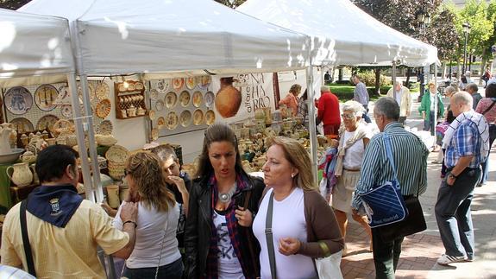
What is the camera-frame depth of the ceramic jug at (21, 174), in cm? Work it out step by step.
Opposite edges: (6, 174), (32, 174)
True size across the line of sight ~ 22.9 cm
Size in the image = 32 - 6 = 26 px
Focal length ~ 420 px
Distance from the camera = focal length * true size / size in the image = 420 * 22.9 / 26 = 369.9 cm
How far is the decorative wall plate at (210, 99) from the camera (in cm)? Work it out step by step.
Opposite edges: (208, 91), (208, 107)
True size across the line of sight ~ 32.8 cm
Size in the image = 107 - 91 = 16 px
Distance from the camera = focal length * true size / size in the image = 420 * 32.8 / 16 = 861.0 cm
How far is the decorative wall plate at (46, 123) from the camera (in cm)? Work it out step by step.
Opposite edges: (38, 119), (58, 119)
True size across the line of sight ~ 26.6 cm
Size in the image = 58 - 38 = 20 px
Distance from the camera = focal length * true size / size in the image = 420 * 26.6 / 20 = 558.6 cm
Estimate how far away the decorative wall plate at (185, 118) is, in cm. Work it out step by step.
Opposite edges: (185, 110), (185, 127)
True size across the line of sight ~ 32.2 cm
Size in the image = 127 - 110 = 17 px
Distance from the camera = focal length * true size / size in the image = 420 * 32.2 / 17 = 795.5 cm
